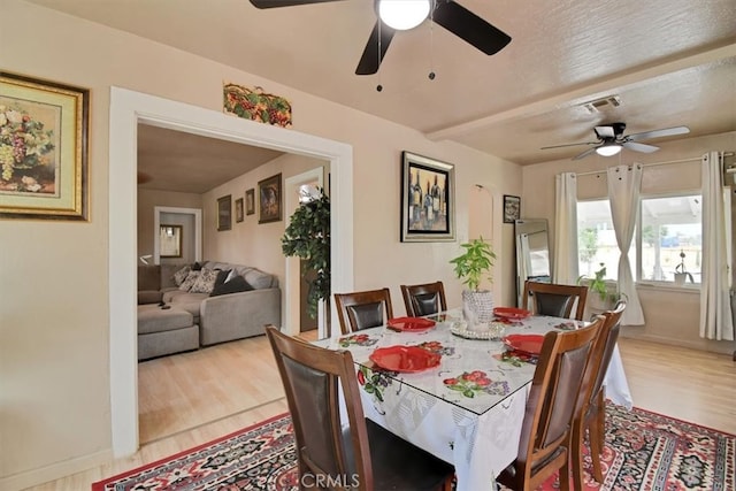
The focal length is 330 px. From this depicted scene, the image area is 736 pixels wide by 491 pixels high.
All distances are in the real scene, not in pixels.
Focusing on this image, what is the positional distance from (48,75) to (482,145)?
13.1 ft

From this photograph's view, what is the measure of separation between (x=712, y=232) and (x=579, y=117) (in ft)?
6.72

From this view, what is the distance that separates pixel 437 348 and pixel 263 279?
11.7ft

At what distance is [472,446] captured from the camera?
987mm

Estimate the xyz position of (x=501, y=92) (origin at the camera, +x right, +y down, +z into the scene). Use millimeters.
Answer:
(1071, -1223, 2660)

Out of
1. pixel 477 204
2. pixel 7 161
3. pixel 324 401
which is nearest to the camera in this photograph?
pixel 324 401

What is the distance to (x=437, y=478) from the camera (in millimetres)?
1129

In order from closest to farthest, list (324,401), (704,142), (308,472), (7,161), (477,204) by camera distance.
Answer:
(324,401) → (308,472) → (7,161) → (704,142) → (477,204)

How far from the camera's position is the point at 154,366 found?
3428 millimetres

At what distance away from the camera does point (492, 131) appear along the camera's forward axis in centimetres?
365

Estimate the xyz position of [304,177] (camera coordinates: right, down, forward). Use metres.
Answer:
(-0.77, -0.82, 4.04)

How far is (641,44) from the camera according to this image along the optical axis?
6.51 ft

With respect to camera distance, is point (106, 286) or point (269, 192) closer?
point (106, 286)

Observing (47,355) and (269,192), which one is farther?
(269,192)

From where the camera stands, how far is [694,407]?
248 centimetres

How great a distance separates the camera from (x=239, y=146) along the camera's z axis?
4148 millimetres

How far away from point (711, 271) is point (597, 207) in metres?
1.41

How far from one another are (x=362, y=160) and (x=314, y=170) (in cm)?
94

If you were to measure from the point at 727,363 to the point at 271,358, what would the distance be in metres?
4.69

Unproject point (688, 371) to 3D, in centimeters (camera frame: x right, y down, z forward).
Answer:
(303, 120, 315)

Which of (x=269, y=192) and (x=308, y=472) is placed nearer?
(x=308, y=472)

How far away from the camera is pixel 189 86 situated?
2117 mm

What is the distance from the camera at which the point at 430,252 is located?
379 centimetres
